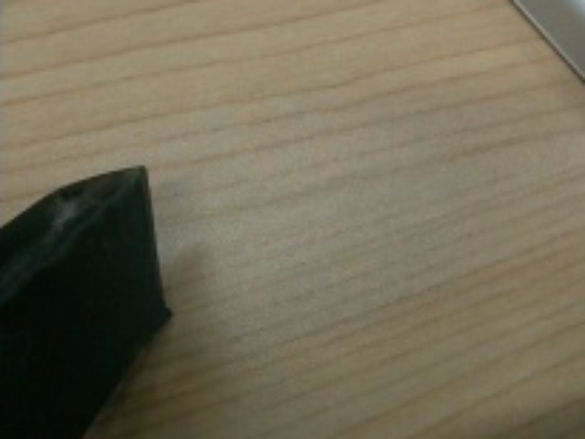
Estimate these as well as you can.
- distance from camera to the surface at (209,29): 12.3 cm
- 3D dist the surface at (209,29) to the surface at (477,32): 5.2 cm
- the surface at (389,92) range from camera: 11.3 cm
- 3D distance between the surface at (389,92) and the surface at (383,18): 1.7 cm
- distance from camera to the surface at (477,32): 11.4 cm
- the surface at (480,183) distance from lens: 10.4 cm
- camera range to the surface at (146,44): 12.4 cm
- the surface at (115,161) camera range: 11.7 cm
